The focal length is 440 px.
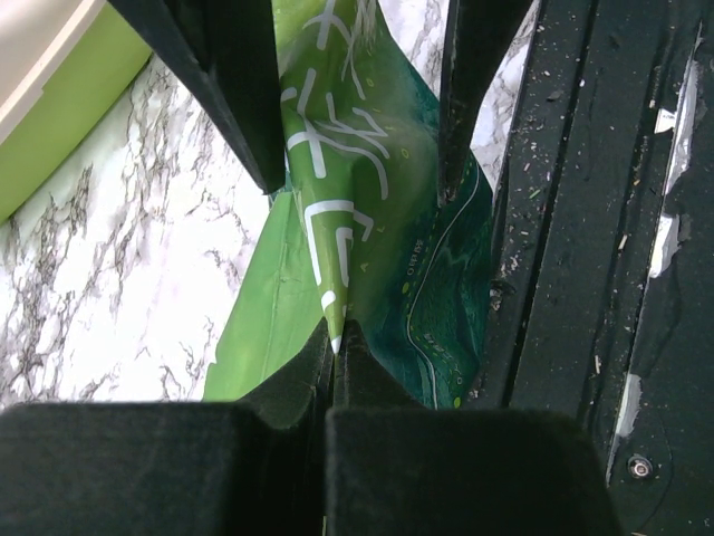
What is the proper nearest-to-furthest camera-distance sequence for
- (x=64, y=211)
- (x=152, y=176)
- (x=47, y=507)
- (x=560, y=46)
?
1. (x=47, y=507)
2. (x=560, y=46)
3. (x=152, y=176)
4. (x=64, y=211)

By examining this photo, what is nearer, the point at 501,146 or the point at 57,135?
the point at 501,146

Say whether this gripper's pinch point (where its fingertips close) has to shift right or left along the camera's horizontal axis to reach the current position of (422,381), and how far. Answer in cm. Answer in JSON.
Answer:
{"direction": "right", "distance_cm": 3.0}

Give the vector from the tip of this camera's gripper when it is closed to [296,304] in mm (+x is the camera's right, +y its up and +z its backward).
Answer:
(-19, 7, -24)

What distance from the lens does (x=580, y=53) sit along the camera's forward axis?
29.1 centimetres

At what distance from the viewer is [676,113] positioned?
265 millimetres

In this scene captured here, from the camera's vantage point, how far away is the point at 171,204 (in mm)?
382

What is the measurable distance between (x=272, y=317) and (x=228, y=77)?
0.324ft

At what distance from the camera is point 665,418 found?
0.796 ft

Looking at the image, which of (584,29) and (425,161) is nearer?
(425,161)

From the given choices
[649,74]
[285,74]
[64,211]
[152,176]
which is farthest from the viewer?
[64,211]

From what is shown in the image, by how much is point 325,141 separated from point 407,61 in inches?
3.09

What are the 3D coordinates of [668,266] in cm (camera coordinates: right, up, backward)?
(18.0, 0.4, -25.3)

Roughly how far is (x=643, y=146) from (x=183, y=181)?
1.147 feet

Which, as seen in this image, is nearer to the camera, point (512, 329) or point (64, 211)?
point (512, 329)

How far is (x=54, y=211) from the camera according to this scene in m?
0.43

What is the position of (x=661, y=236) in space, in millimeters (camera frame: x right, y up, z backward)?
(179, 22, -257)

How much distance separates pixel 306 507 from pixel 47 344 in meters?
0.45

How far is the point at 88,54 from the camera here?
356mm

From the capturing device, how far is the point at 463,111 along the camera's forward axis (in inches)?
3.93

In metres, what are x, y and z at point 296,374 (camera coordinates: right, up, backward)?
(-0.014, -0.022, -0.095)

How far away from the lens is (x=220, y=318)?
1.145 feet

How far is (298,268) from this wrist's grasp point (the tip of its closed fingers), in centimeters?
3.8

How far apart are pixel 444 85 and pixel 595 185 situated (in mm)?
222

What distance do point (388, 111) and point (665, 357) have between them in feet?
0.70

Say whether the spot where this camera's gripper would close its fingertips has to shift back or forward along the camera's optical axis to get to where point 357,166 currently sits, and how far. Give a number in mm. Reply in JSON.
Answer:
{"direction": "back", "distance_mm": 24}

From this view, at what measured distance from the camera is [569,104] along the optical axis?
28.9 centimetres
